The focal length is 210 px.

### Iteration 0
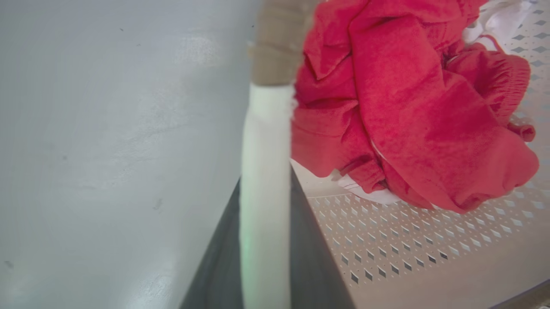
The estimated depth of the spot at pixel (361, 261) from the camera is 184mm.
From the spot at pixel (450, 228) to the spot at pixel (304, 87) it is 213mm.
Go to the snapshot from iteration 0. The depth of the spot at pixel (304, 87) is 188mm.

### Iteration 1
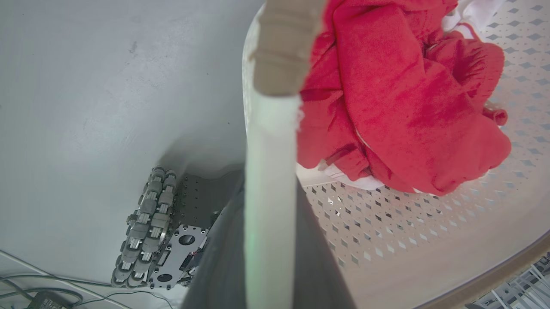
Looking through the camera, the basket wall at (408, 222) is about 218mm away.
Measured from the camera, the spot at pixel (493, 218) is 212mm away.
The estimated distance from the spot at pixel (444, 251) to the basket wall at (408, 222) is 38mm.
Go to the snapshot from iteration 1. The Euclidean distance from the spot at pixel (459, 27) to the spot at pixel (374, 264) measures 237mm.
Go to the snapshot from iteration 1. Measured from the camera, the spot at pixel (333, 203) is 232mm away.
